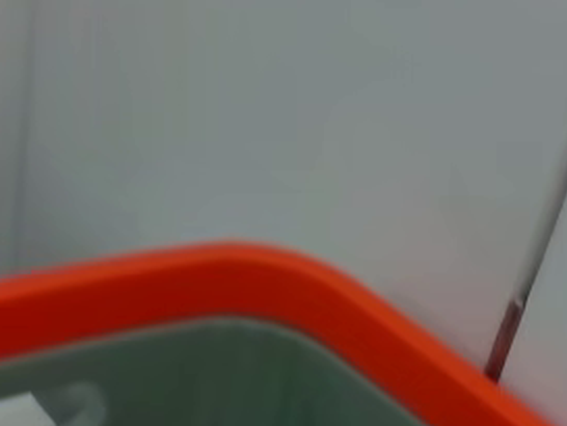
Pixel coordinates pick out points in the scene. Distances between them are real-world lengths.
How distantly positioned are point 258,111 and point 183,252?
137 mm

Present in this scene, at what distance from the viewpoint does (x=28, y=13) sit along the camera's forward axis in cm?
76.2

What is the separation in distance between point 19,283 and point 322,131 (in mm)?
155

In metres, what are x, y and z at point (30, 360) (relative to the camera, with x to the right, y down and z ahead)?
(-0.075, 0.044, 0.376)

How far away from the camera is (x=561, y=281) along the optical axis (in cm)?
38.3

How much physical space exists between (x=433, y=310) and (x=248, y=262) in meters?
0.067

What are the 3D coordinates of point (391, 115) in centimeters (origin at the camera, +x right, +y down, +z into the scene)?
(3.9, -3.5, 44.9)

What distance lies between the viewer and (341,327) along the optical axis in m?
0.427

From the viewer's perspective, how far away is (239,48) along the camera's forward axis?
1.790ft

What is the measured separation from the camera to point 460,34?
1.349 ft

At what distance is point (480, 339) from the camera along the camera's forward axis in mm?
424

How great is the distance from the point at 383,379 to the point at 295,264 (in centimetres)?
5.2

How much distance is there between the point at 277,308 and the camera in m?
0.435

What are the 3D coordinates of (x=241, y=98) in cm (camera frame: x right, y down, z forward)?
(-1.8, -5.0, 54.7)

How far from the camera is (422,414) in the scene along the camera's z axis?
0.402 metres

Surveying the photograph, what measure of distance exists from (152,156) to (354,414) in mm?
242

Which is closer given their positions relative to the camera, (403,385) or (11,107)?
(403,385)

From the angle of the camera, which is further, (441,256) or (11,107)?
(11,107)

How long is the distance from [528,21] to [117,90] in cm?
32.6

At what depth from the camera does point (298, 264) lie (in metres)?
0.437
